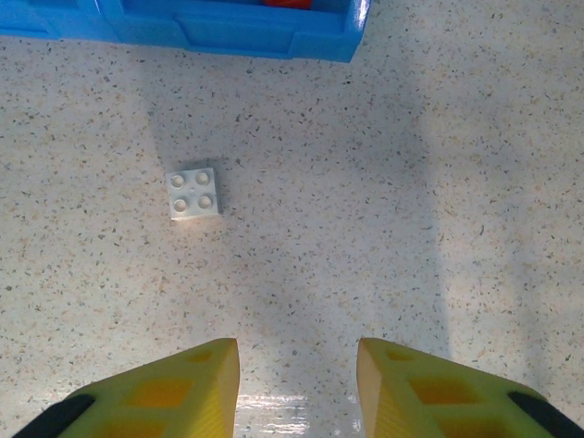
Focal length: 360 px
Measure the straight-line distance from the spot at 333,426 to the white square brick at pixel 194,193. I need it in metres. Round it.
about 0.19 metres
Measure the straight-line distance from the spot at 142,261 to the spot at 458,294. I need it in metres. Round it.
about 0.23 metres
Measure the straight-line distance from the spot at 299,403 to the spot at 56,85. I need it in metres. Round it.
about 0.29 metres
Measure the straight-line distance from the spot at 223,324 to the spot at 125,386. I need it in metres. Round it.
about 0.20 metres
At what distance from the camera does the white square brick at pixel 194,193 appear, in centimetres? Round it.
about 24 centimetres
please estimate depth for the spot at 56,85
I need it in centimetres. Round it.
about 26 centimetres
